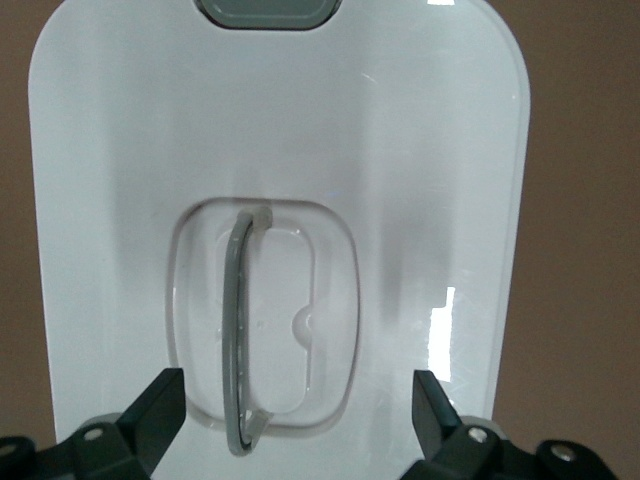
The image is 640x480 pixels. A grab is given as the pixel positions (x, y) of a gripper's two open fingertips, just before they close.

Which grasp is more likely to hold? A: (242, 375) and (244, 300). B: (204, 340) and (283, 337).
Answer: B

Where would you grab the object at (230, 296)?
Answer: [[215, 337], [272, 338]]

